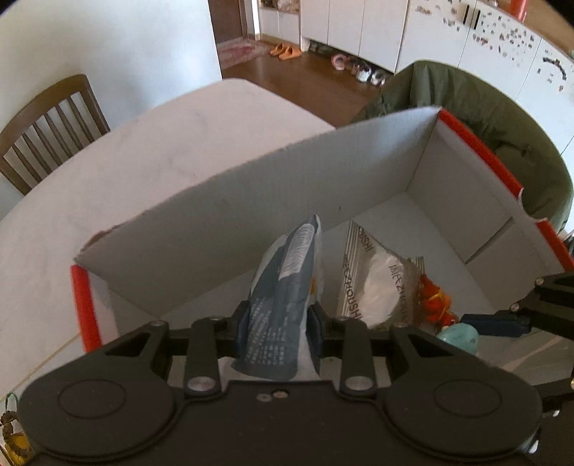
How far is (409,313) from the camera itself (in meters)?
0.163

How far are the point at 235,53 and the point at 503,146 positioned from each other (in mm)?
2447

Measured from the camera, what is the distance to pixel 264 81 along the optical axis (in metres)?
1.736

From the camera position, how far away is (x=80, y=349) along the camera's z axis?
18.8 centimetres

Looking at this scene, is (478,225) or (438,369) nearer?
(438,369)

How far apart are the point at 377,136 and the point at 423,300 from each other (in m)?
0.125

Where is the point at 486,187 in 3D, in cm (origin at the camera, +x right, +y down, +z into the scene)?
(15.8, -4.5, 16.1)

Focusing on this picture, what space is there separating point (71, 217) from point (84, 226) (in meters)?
0.037

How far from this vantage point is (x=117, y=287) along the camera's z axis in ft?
0.484

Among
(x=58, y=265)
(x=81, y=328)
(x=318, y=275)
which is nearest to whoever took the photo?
(x=81, y=328)

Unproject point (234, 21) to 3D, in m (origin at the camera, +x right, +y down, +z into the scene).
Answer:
(-0.497, -2.306, 2.014)

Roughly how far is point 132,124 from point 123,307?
325mm

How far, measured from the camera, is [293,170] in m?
0.158

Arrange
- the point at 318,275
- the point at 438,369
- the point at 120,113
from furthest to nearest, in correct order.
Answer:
the point at 120,113, the point at 318,275, the point at 438,369

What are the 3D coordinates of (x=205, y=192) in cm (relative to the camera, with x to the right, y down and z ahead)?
(-4.1, -2.7, 13.5)

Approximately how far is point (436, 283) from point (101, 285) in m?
0.255

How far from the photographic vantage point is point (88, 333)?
0.097 metres

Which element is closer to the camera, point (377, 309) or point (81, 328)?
point (81, 328)

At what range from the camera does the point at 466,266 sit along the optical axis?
21.6 centimetres

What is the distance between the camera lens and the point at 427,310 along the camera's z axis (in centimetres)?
17.9

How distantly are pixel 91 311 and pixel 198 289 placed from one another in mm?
102

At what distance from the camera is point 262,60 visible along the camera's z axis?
6.351 feet

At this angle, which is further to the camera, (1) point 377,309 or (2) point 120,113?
(2) point 120,113
